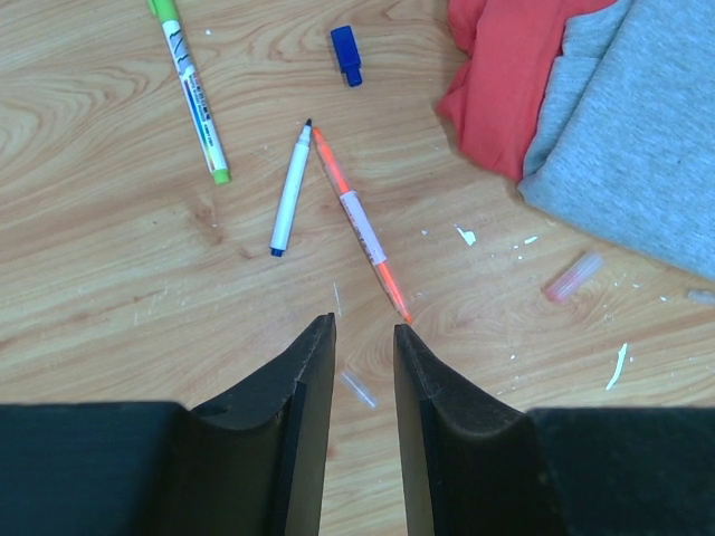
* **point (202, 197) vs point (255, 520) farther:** Point (202, 197).
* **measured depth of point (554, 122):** 252 mm.
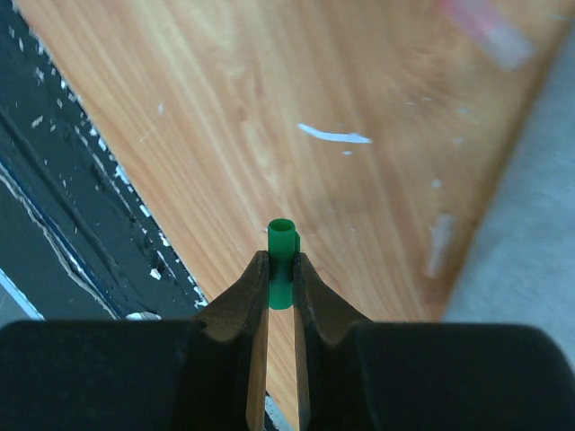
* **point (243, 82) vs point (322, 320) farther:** Point (243, 82).
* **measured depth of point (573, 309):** 150 mm.
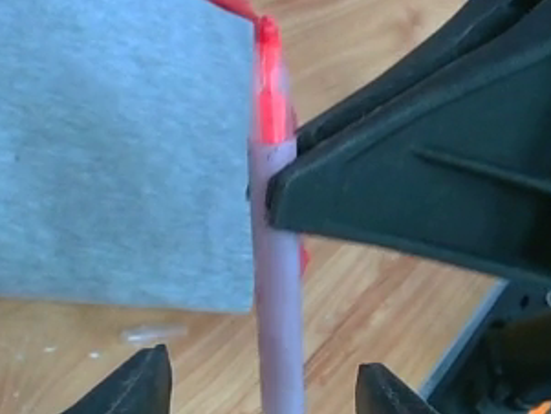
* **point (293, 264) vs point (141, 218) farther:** Point (141, 218).
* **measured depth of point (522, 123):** 170 mm.
